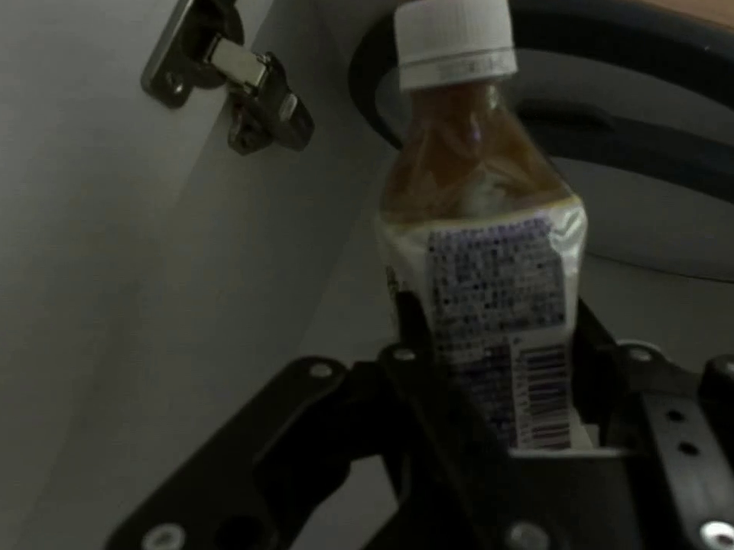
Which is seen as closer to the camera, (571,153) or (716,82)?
(716,82)

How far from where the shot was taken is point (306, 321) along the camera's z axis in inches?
19.22

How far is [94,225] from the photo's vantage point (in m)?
0.212

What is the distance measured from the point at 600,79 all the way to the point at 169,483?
0.687ft

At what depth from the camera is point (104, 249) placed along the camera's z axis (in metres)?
0.221

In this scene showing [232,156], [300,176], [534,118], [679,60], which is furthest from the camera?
[300,176]

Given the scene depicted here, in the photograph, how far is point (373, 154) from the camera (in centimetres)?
46.9

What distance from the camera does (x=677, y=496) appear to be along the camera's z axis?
0.244ft

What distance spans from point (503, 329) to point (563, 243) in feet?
0.086

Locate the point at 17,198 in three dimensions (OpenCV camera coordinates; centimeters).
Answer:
(-10.9, -2.4, 18.0)

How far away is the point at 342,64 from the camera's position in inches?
14.00

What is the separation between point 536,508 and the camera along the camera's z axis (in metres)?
0.073

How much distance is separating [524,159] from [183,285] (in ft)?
0.657

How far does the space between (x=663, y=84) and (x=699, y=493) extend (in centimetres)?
17.9

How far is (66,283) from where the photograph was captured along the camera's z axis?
0.210m

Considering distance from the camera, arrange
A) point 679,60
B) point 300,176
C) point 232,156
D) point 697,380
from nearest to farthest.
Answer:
point 697,380 < point 679,60 < point 232,156 < point 300,176

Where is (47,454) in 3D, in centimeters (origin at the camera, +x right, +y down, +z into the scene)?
(-13.1, 7.4, 23.7)

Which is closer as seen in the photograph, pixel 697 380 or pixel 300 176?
pixel 697 380

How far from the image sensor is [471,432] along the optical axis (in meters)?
0.092

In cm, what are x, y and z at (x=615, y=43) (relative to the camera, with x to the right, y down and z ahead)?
(9.0, -8.4, 20.0)

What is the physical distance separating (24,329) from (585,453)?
0.190 meters

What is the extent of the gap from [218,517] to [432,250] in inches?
3.10
